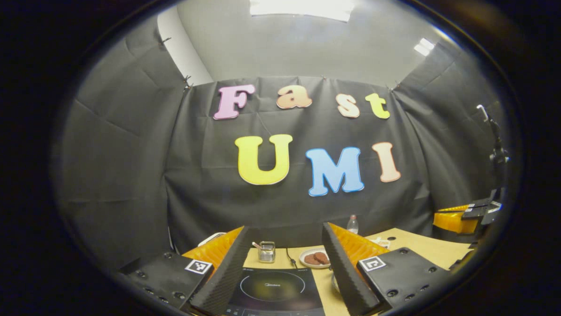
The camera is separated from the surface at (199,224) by 81.0 centimetres.
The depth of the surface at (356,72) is 208.0 centimetres.
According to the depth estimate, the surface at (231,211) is 84.6 centimetres from the camera.
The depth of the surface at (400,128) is 103.6 centimetres.
